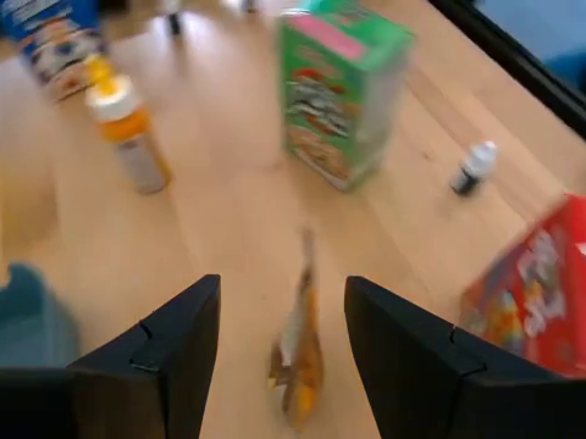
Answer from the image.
To drag the blue tray at pixel x=10, y=329 toward the middle of the image, which side of it do you hold, right or left?
[A] left [B] right
-> B
To make the centring error on the packet at pixel x=50, y=26 worse, should the camera be rotated left or right?
[A] right [B] left
-> A
